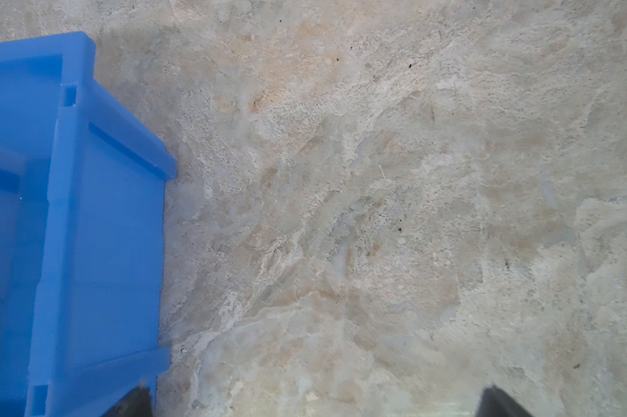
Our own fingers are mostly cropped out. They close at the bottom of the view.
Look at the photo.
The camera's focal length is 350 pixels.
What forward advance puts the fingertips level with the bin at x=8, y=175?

20.6 cm

